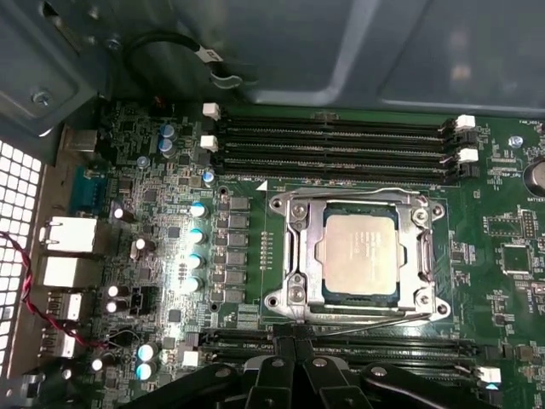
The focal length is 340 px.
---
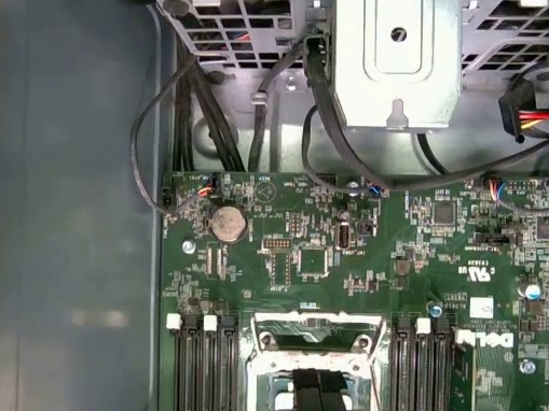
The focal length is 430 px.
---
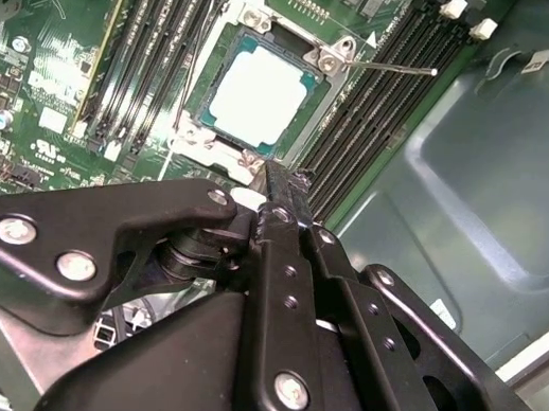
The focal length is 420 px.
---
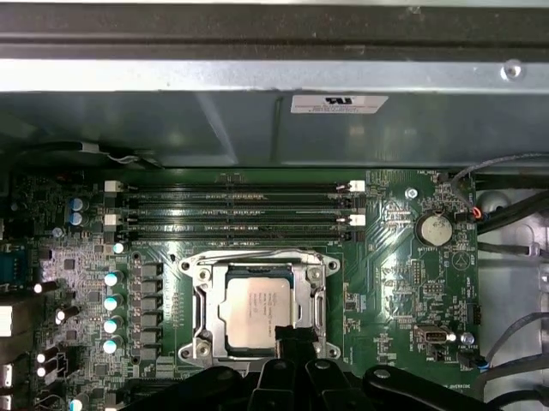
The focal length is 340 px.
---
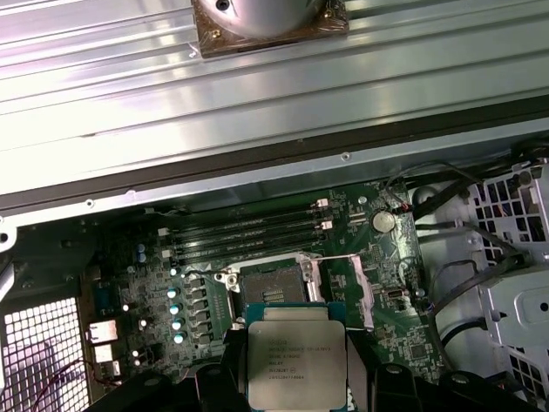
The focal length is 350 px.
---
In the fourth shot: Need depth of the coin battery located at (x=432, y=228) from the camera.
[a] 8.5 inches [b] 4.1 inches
a
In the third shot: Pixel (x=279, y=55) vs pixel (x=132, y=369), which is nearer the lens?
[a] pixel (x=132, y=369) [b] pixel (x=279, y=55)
a
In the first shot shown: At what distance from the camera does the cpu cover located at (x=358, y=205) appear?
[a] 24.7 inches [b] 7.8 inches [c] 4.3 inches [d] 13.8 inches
b
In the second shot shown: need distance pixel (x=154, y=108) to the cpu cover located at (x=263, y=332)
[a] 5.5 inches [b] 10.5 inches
a
